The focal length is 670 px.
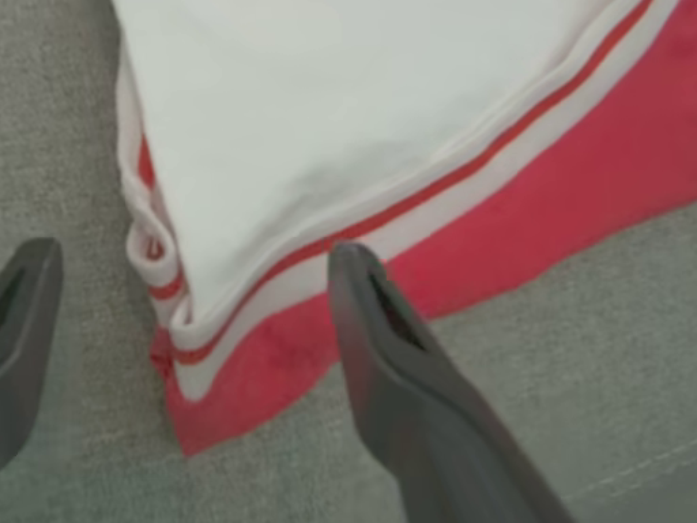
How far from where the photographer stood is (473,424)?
3.14 inches

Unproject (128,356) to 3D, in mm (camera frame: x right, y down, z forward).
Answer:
(-40, 18, 120)

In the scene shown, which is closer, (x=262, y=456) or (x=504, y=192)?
(x=262, y=456)

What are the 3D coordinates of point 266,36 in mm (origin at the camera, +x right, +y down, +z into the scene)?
(-16, -45, 131)

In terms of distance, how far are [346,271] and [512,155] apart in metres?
0.074

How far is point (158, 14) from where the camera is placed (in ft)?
0.395

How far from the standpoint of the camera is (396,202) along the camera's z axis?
142 mm

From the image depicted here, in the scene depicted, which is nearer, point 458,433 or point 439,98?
point 458,433

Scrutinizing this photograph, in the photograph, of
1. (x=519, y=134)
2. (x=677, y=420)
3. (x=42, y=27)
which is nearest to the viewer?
(x=42, y=27)

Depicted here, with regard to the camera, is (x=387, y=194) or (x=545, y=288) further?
(x=545, y=288)

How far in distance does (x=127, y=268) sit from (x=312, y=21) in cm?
6.4

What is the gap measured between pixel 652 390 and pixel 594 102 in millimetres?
73

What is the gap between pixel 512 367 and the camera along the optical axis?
16.6 cm

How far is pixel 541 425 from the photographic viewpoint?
0.171 meters

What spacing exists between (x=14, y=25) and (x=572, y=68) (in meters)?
0.125

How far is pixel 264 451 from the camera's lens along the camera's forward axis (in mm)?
134

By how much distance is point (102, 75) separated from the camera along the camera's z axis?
0.122 m

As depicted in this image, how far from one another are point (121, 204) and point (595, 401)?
4.85 inches

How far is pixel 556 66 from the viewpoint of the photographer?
0.166 metres

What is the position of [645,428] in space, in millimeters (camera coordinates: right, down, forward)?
(71, 41, 188)

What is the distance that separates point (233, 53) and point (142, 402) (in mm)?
69

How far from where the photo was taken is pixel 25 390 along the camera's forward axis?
0.078 meters

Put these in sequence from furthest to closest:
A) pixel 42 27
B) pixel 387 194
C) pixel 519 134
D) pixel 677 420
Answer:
pixel 677 420 > pixel 519 134 > pixel 387 194 > pixel 42 27
